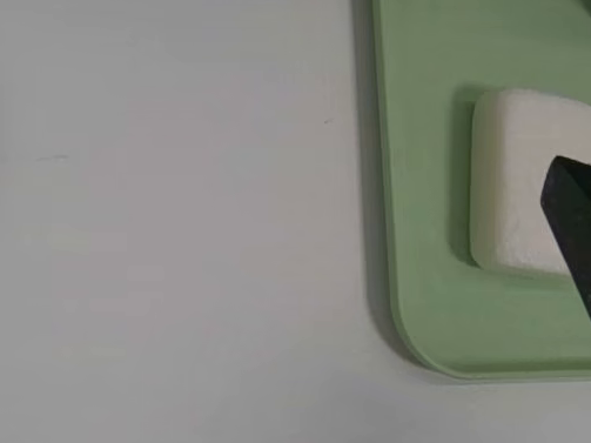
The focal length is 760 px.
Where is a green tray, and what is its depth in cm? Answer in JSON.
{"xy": [487, 20], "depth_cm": 38.4}
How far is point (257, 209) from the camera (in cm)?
33.4
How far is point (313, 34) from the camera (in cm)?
36.0
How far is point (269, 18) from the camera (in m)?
0.356
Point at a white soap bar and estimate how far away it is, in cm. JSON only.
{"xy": [534, 126], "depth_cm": 34.4}
